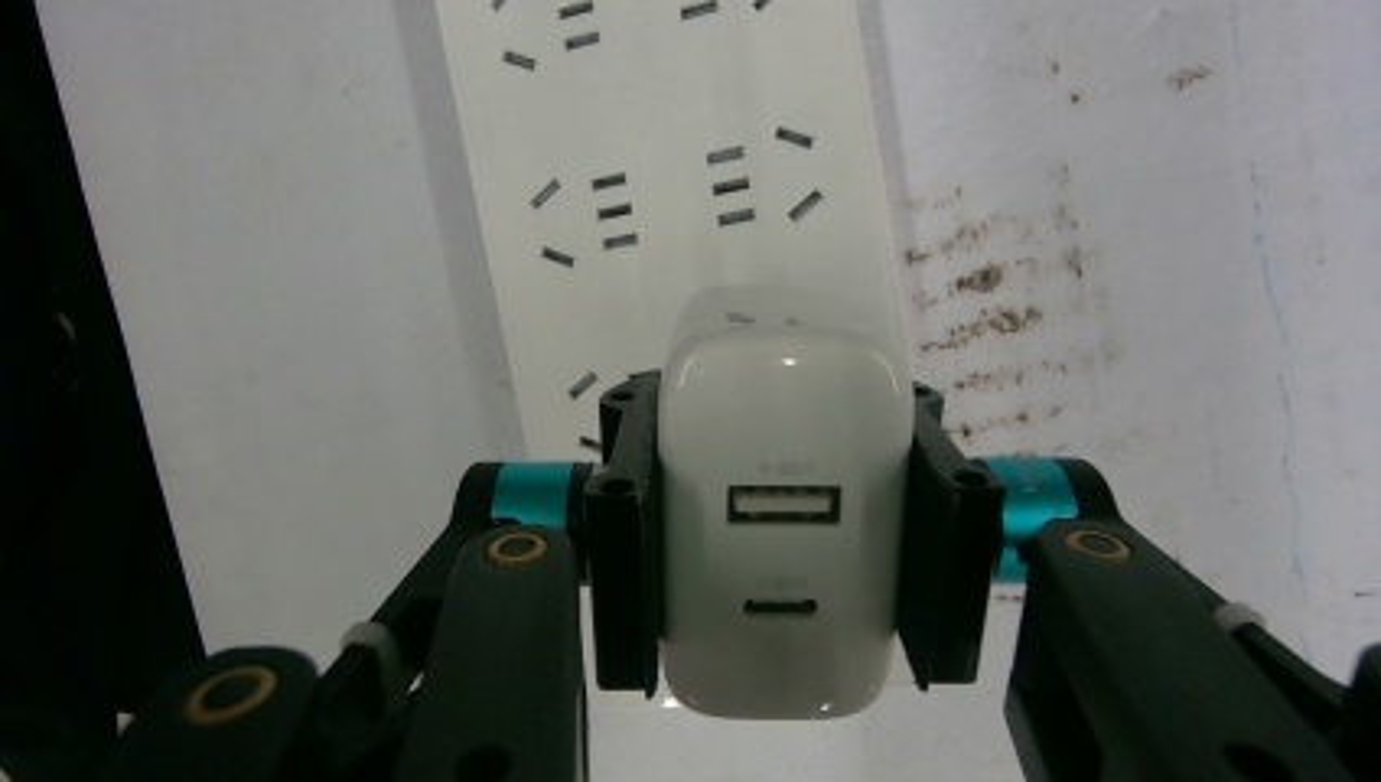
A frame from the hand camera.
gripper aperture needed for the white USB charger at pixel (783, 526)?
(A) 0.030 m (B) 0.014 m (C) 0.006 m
A
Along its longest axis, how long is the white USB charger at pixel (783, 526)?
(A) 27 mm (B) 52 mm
B
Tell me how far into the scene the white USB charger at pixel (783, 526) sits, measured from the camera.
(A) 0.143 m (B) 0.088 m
B
